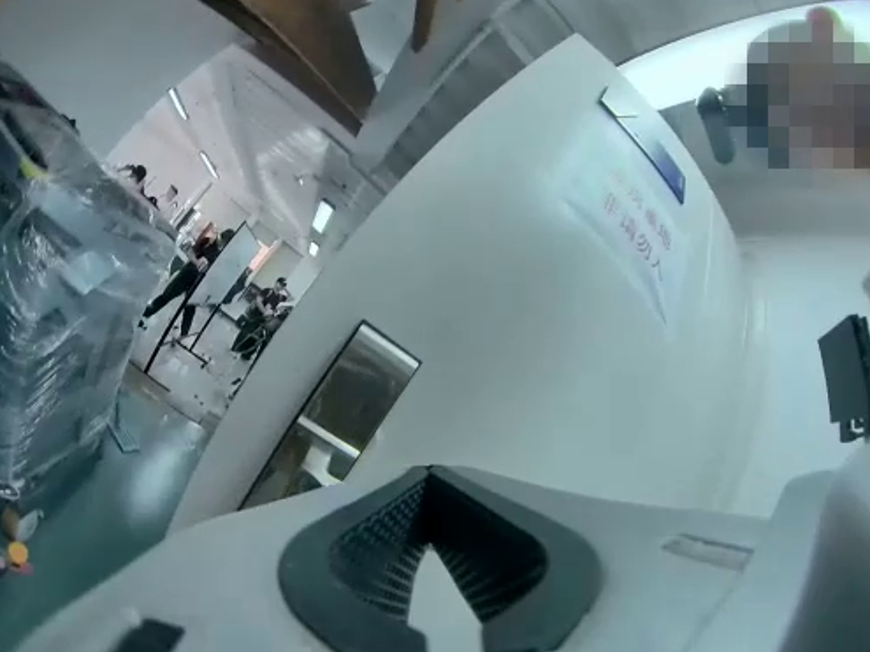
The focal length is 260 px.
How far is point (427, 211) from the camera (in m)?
0.261
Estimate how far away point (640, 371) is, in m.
0.323
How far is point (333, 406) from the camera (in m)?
0.230
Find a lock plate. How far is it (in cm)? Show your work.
Location: (347, 405)
Edges: (301, 411), (362, 451)
Span in the image = √((362 - 301)² + (451 - 411)²) = 73 px
True span ≈ 6.6 cm
Depth = focal length · true span / span in the image = 260 · 6.6 / 73 = 23.5 cm
